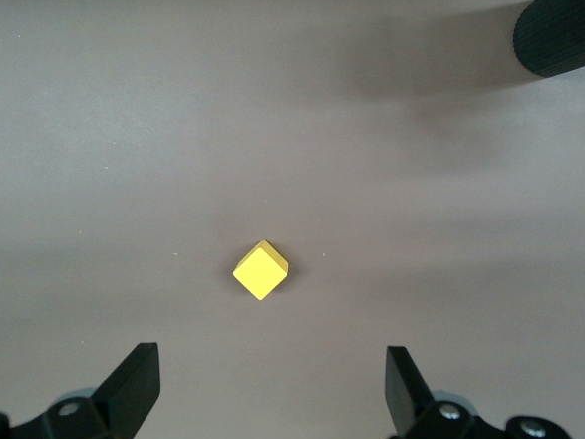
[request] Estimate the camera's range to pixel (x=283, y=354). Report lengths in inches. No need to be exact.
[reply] 21
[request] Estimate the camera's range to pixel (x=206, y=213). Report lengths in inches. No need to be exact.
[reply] 20
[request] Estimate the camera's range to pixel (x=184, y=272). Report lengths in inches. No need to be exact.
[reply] 21
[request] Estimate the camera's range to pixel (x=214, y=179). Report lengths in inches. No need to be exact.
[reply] 20
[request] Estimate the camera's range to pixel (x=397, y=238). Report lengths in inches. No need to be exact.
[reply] 20
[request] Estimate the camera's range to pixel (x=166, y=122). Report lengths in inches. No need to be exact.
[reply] 20
